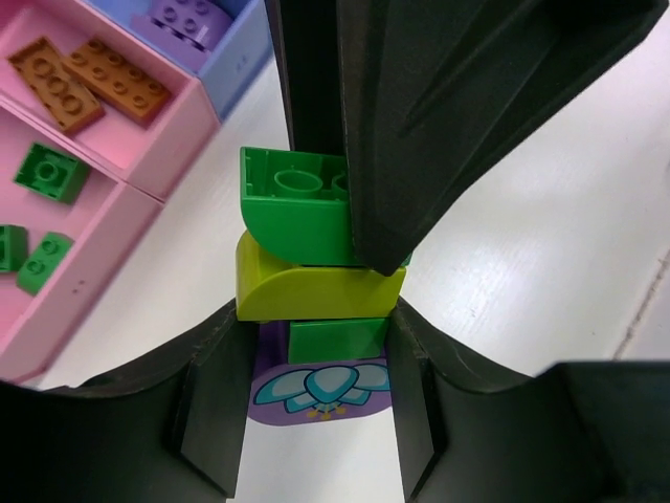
**How long is the orange-brown brick @ (70, 104) at its longest point?**
About 66 millimeters.

**Does the orange-brown brick @ (70, 104) fit in 50 millimeters of space side to side? (Y/N)**
Y.

**closest to cam between the pink tray @ (150, 157) and the orange-brown brick @ (70, 104)?**
The pink tray.

